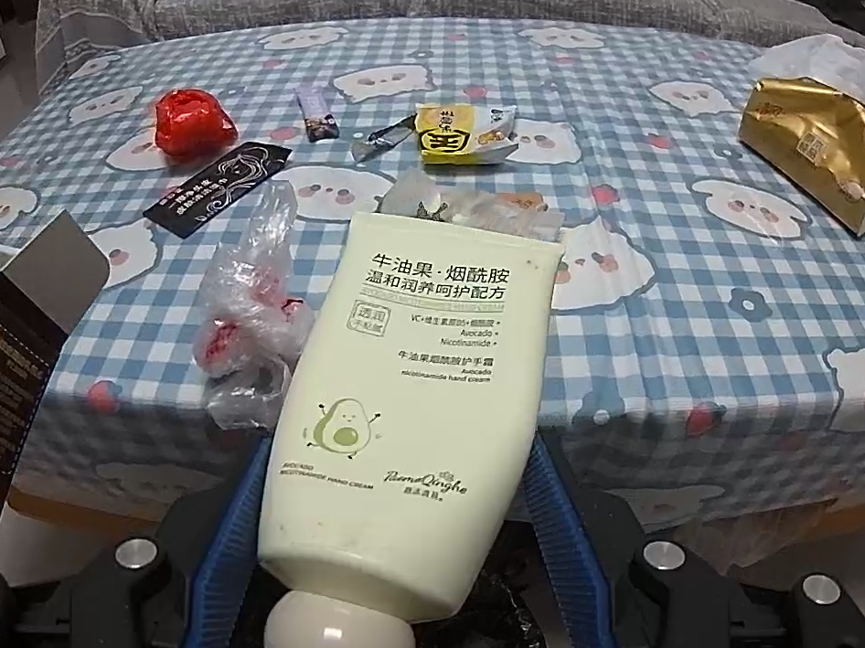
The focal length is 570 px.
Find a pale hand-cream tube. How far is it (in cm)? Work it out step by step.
Position in the image: (409, 386)
Edge pixels: (279, 416), (520, 483)
Span in the image = sqrt((520 - 279)^2 + (483 - 416)^2) = 250 px
Real span: about 5.3 cm
Distance = focal length * real span / span in the image = 570 * 5.3 / 250 = 12.1 cm
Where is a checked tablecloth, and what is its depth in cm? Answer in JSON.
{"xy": [667, 223], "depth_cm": 37.6}
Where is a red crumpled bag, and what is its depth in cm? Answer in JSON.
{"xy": [191, 122], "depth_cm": 42.4}
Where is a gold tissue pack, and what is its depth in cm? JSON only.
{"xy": [823, 150], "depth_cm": 37.3}
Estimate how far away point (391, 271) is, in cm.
14.8
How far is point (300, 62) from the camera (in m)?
0.601
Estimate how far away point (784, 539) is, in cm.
45.3
